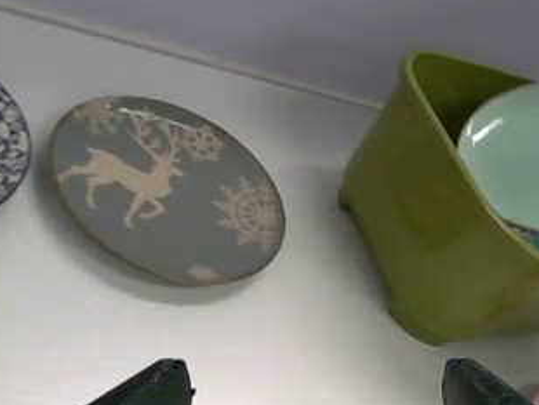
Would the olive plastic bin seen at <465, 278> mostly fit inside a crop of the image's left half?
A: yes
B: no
B: no
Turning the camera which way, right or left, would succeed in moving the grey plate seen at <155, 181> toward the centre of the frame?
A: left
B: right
A: left
